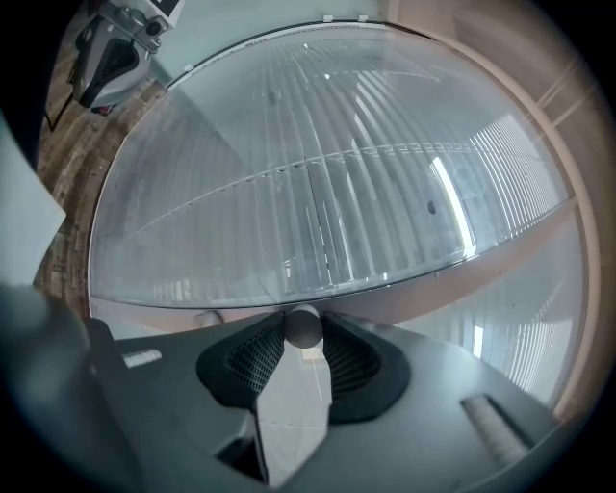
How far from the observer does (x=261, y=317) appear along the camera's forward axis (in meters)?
0.08

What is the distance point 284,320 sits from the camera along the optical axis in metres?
0.10

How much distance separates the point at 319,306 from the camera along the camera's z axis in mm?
110

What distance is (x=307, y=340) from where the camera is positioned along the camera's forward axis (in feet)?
0.31

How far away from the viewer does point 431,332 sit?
87 millimetres

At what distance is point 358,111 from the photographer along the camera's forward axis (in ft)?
0.49

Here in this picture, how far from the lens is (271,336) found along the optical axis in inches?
3.30
